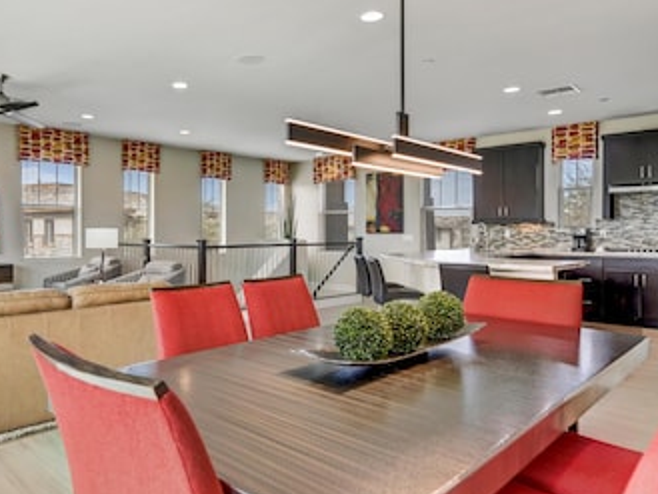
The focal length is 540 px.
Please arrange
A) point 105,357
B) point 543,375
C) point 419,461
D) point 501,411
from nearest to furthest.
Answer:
point 419,461 → point 501,411 → point 543,375 → point 105,357

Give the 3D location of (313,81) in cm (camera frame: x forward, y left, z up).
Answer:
(513, 19, 159)

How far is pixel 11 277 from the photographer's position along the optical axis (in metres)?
6.41

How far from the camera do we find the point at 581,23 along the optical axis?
3986 millimetres

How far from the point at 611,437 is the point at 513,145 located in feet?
17.9

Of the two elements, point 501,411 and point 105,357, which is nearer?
point 501,411

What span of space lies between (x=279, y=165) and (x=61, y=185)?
437cm

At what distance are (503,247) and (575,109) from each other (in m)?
2.29

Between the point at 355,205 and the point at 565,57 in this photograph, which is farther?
the point at 355,205

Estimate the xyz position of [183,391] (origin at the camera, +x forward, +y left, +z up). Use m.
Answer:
(1.46, 0.41, -0.40)

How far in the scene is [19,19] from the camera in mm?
3395

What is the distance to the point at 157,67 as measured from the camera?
15.0 ft

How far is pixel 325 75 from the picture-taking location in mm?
4945

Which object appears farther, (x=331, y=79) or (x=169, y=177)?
(x=169, y=177)

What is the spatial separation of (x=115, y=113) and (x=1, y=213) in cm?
218

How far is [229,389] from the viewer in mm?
1504

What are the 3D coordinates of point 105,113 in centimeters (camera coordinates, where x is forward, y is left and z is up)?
(623, 277, 165)

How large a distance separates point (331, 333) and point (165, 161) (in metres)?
7.13

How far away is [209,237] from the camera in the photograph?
9.53m

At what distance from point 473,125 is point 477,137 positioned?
2.95 feet

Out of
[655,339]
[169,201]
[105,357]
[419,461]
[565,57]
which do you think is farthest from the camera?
[169,201]

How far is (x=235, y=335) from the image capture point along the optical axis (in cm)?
235

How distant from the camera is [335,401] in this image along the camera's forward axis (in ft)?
4.73
